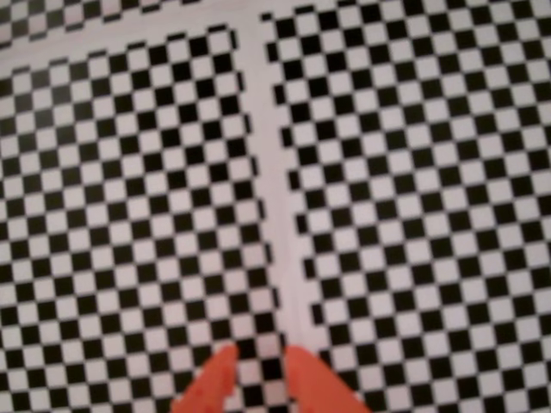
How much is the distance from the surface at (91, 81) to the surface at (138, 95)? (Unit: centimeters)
1.7 centimeters

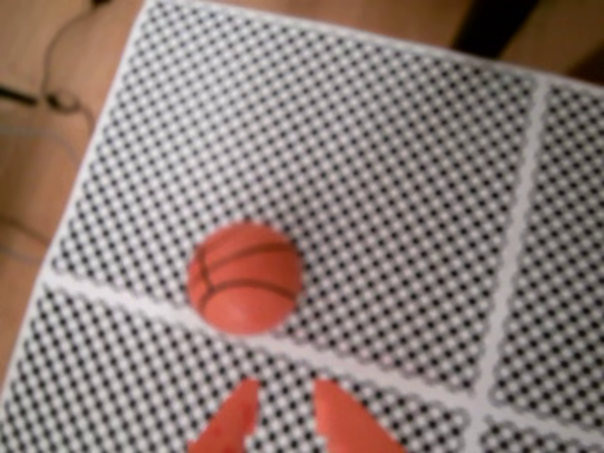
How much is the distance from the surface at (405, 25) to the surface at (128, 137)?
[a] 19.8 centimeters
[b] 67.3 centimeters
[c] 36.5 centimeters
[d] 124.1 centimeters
b

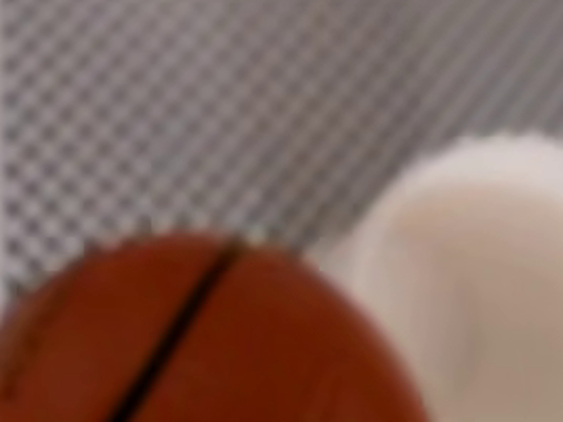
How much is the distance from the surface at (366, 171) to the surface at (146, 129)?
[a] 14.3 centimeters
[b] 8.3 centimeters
b

